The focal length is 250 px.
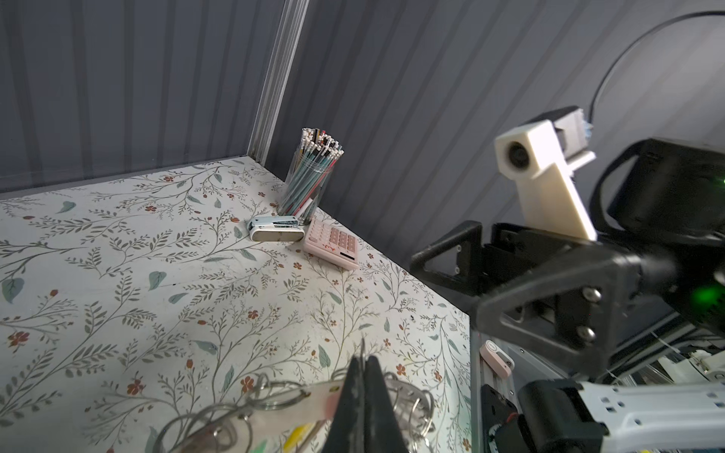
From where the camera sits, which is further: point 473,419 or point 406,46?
point 406,46

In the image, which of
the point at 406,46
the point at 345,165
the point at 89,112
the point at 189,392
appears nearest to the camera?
the point at 189,392

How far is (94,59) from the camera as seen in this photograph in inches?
14.12

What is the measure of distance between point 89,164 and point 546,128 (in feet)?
2.07

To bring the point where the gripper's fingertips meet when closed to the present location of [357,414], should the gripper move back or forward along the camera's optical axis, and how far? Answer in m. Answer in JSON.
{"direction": "back", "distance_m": 0.027}

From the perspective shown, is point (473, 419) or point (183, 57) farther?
point (183, 57)

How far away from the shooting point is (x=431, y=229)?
2.108 ft

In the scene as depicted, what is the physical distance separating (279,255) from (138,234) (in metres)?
0.21

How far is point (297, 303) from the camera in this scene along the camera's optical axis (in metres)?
0.42

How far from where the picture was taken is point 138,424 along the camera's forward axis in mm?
240

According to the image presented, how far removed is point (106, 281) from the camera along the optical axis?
31.5 cm

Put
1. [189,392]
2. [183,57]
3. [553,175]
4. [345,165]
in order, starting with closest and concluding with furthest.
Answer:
[553,175], [189,392], [183,57], [345,165]

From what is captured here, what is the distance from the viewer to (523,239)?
0.20 meters

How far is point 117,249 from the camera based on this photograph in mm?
350

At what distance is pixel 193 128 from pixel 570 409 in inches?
30.82

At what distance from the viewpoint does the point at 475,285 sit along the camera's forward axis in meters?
0.24

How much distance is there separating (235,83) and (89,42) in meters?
0.25

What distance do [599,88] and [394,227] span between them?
46.3 centimetres

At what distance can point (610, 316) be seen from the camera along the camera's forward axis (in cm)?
13.7

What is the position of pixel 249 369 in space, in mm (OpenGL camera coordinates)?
(-142, -167, -318)

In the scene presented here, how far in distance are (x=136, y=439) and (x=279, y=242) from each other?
0.32 m

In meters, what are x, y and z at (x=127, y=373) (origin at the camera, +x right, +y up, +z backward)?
(-0.243, -0.142, -0.262)

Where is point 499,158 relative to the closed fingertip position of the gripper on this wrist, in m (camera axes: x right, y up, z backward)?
(0.108, 0.101, -0.105)

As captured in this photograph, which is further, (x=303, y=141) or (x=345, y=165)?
(x=345, y=165)

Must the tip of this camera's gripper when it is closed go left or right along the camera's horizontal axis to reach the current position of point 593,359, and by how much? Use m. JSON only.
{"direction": "right", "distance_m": 0.130}

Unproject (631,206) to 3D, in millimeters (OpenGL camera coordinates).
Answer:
(199, 14, -188)

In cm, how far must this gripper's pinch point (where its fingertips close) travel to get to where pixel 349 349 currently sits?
33.8
